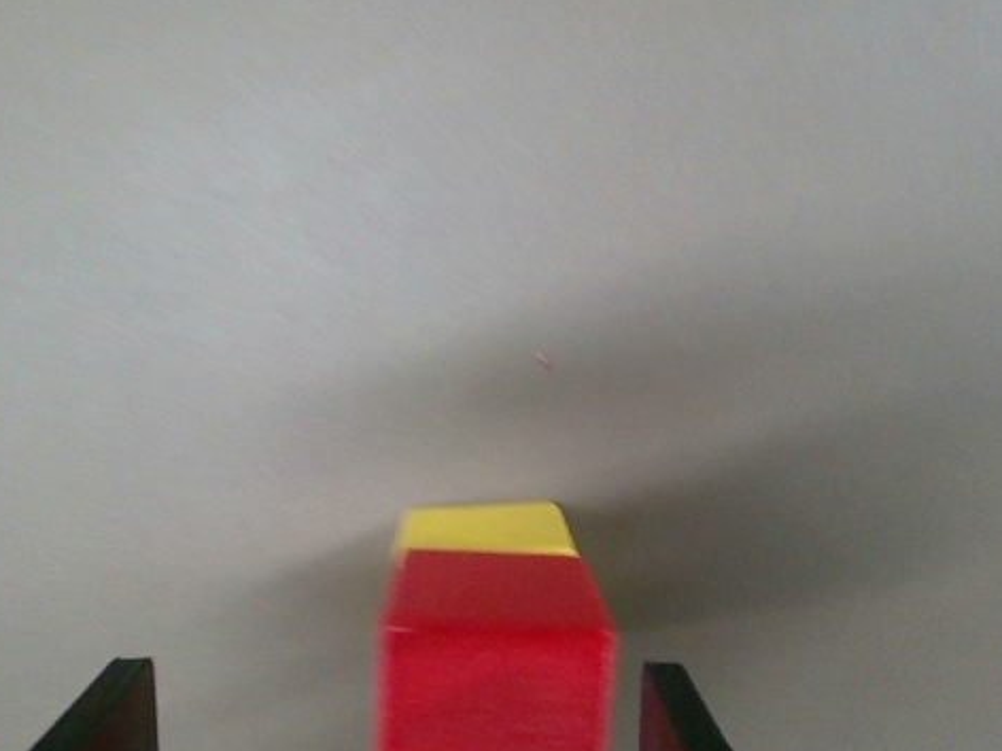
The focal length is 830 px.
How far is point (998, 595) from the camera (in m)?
0.273
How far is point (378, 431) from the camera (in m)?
0.268
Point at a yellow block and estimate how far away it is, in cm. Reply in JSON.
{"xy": [487, 527], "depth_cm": 24.6}
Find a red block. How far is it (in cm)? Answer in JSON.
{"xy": [493, 711], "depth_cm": 16.8}
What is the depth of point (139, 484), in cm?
27.0
